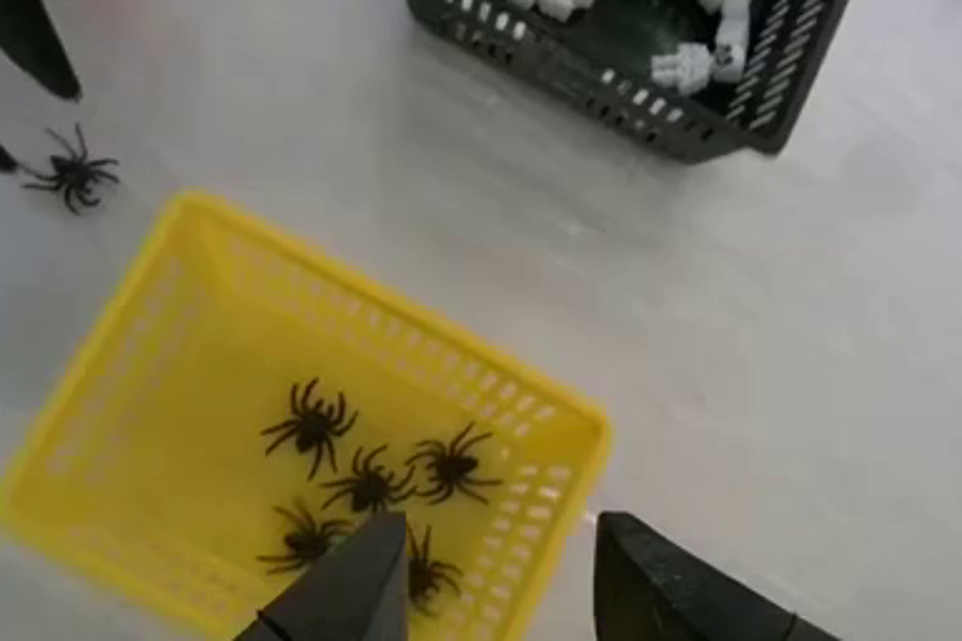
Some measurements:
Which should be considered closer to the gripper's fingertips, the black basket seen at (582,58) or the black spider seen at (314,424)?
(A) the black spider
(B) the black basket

(A)

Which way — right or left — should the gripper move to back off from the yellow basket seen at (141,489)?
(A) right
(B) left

(A)

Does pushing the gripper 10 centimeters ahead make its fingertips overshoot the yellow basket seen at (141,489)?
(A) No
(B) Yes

(A)

